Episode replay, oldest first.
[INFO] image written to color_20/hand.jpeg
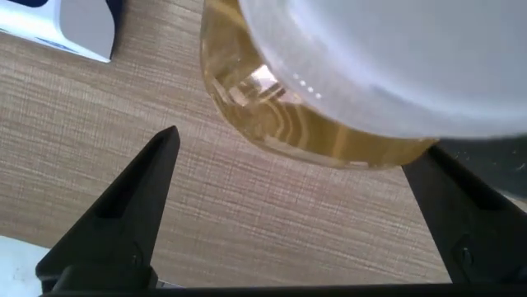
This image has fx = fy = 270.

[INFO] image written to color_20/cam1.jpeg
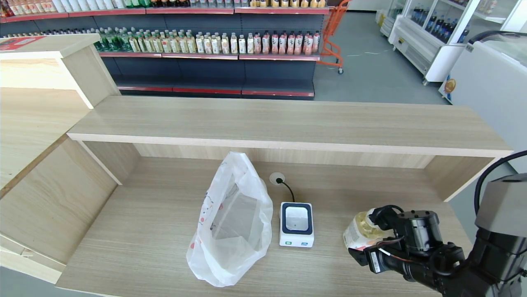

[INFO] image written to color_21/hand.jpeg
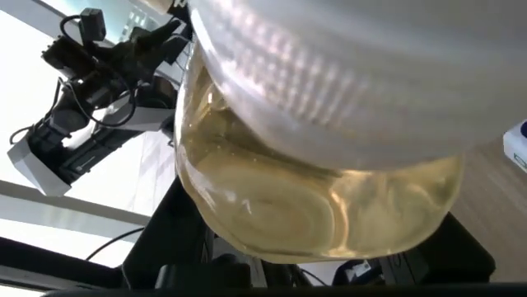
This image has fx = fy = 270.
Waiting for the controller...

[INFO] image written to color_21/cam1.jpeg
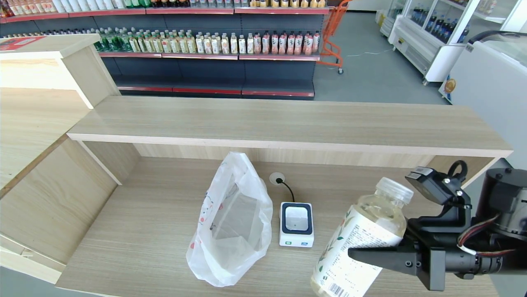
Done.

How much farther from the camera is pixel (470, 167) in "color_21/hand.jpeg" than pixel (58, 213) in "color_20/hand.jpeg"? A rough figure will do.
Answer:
14cm
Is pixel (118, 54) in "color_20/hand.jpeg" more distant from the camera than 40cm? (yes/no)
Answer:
no
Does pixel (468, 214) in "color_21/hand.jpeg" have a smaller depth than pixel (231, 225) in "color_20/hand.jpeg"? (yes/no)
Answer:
no
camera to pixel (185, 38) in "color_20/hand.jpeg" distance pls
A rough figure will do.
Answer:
around 19cm
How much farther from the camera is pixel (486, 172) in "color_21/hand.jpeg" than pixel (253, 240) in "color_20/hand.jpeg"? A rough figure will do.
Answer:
12cm
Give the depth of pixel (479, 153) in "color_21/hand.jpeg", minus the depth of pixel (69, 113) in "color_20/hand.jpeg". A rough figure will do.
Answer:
15cm
